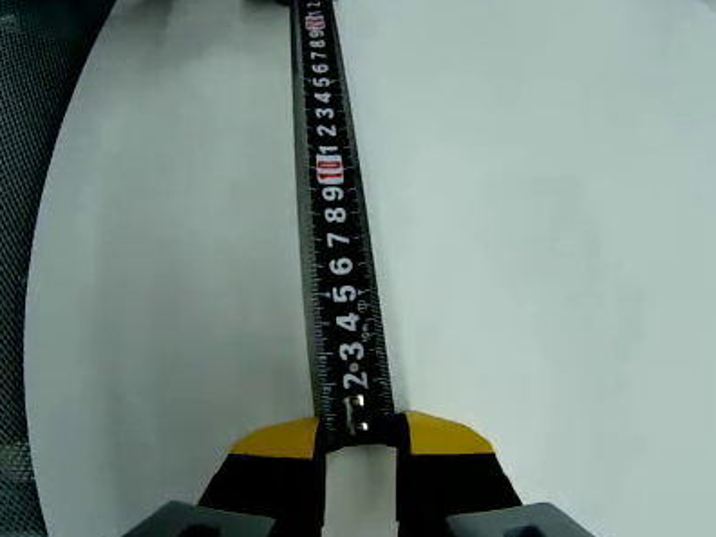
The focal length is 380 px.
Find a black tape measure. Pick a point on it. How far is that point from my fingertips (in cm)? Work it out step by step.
Where the fingertips would meet: pixel (372, 400), depth ~ 12.5 cm
Black tape measure: pixel (344, 313), depth ~ 11.9 cm
Forward = object depth - fingertip depth = 11.9 - 12.5 = -0.6 cm
Right of the fingertips ~ -0.9 cm
Down from the fingertips ~ -3.4 cm
Distance = sqrt(forward**2 + right**2 + down**2) = sqrt((-0.6)**2 + (-0.9)**2 + (-3.4)**2) = 3.6 cm
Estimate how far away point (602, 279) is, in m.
0.14
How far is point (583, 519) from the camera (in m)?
0.10
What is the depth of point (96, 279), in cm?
14.6
